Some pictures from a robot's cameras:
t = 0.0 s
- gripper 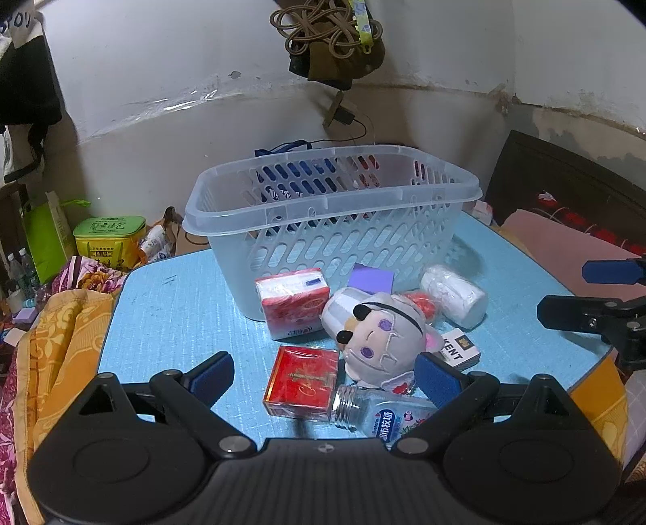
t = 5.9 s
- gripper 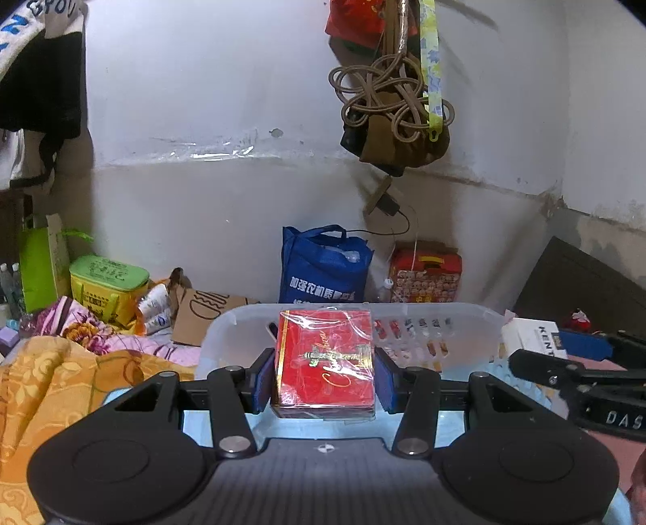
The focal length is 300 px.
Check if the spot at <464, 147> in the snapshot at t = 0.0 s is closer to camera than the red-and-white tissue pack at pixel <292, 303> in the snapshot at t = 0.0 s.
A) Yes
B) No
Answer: B
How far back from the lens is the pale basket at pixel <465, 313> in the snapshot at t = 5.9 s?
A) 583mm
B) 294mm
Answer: B
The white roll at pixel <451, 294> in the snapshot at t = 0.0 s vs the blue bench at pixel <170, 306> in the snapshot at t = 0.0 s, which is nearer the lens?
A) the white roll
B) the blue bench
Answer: A
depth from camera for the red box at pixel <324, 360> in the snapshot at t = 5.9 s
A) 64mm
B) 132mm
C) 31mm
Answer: B
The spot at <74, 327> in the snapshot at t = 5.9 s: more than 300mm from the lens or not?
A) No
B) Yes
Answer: B
